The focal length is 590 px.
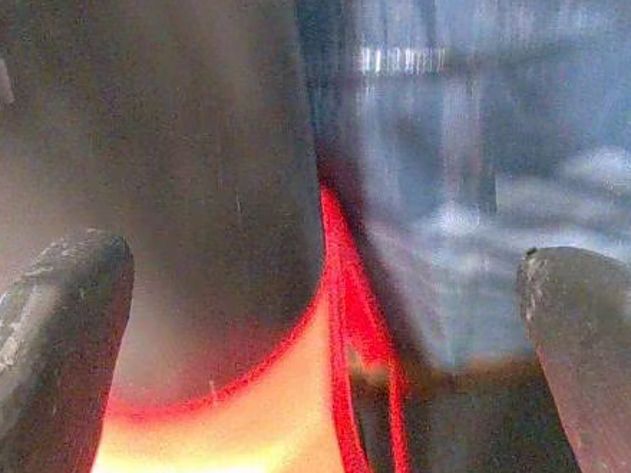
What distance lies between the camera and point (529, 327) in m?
0.10

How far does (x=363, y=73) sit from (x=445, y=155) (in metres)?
0.10

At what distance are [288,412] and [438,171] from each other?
0.798 feet

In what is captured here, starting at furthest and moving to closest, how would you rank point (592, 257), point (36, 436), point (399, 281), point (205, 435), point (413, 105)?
point (399, 281) > point (413, 105) > point (205, 435) > point (592, 257) > point (36, 436)

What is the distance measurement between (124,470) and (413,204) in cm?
32.2

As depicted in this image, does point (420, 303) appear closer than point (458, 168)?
No

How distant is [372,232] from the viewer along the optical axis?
0.58 metres

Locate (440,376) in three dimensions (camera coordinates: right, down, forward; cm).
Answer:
(16.8, 18.7, 81.8)

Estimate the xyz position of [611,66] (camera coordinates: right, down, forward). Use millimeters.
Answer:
(220, -127, 443)

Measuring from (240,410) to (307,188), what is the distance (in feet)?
0.50

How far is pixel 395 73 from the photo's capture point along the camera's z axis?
1.463 ft

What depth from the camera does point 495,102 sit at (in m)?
0.46

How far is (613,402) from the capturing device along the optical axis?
3.01 inches

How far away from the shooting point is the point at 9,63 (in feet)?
0.54

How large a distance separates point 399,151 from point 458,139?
0.158 feet

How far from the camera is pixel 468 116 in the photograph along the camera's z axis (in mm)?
468

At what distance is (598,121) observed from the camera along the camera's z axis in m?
0.47

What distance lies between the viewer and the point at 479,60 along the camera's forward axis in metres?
0.44

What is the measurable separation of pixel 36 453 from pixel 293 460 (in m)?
0.33

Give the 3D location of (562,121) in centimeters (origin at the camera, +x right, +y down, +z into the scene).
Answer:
(19.5, -9.2, 47.2)

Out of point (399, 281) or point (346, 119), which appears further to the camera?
point (399, 281)

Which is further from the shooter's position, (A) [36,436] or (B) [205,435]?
(B) [205,435]

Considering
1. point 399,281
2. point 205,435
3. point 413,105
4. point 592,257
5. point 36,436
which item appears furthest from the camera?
point 399,281
